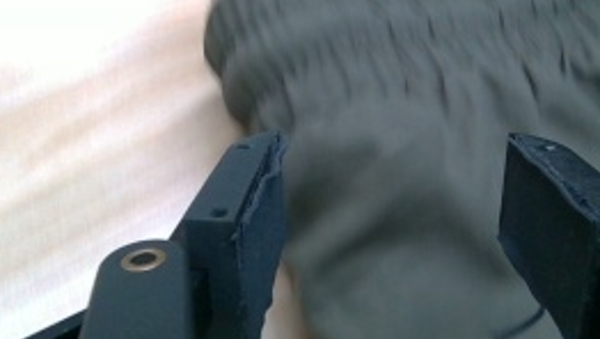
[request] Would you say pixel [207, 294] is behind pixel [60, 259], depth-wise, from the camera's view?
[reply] No.
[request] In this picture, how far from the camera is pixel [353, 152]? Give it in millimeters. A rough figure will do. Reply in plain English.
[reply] About 138 millimetres.
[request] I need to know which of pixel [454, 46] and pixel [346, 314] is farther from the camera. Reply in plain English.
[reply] Pixel [454, 46] is further away.
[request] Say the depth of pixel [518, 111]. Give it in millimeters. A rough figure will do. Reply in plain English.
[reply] Looks like 179 millimetres.
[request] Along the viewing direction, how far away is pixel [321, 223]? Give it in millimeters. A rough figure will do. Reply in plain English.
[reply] Roughly 134 millimetres.
